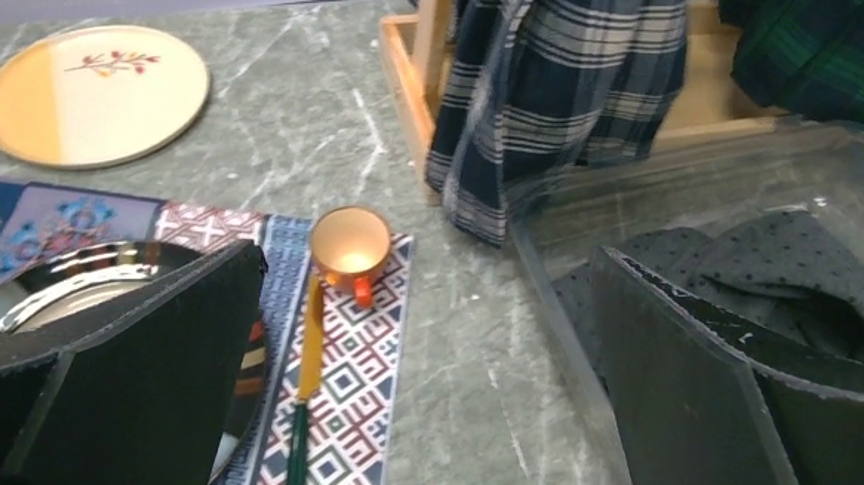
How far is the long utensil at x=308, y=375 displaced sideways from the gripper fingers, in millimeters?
left by 99
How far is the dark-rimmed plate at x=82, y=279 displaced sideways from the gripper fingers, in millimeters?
left by 279
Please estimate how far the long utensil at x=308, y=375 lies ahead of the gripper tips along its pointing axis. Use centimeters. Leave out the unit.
8.5
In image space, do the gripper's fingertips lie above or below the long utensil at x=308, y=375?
above
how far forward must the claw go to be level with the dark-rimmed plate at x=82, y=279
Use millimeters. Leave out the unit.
143
